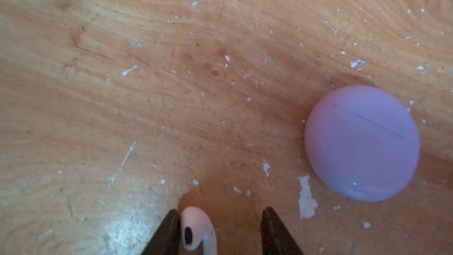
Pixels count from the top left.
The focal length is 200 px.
What is the Euclidean distance from the gripper fingertips to the white earbud at pixel (197, 230) in m?
Answer: 0.011 m
pointing at the round lilac case at pixel (361, 137): required horizontal and vertical move
Report lengths in m.
Answer: 0.062 m right; 0.034 m up
What advance is still needed to bring the fingertips level with the round lilac case at pixel (361, 137) in m?
Answer: 0.011 m
